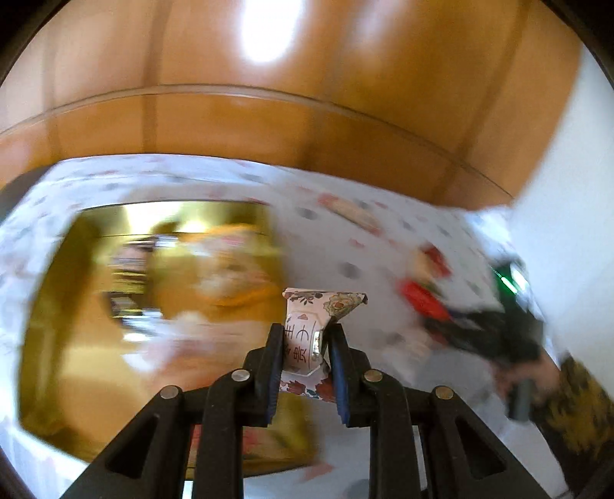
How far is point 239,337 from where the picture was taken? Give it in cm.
18.7
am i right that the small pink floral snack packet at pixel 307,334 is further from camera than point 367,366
yes
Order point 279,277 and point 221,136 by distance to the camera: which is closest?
point 279,277
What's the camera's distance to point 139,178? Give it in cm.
33.8
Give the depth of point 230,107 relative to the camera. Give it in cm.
38.9
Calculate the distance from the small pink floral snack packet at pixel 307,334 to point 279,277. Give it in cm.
17.3
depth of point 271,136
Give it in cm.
45.4
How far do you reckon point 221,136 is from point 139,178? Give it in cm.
19.9
